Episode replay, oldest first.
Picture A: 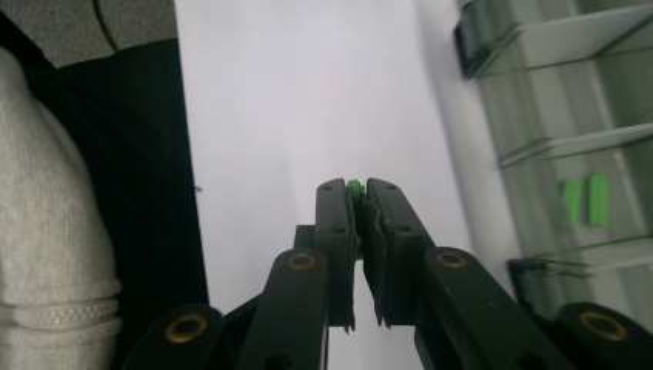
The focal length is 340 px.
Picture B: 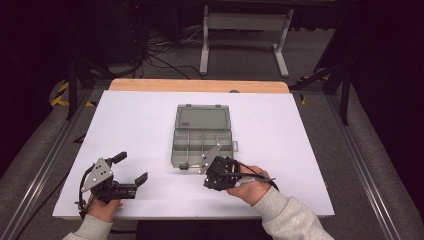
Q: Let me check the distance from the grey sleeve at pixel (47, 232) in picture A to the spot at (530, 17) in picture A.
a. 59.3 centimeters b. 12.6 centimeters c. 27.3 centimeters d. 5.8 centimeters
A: c.
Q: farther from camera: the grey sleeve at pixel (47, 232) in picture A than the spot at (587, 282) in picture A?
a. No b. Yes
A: b.
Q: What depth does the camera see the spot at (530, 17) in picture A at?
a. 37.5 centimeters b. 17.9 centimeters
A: b.
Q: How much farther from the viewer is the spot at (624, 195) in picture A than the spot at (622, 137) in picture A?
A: 2.3 centimeters
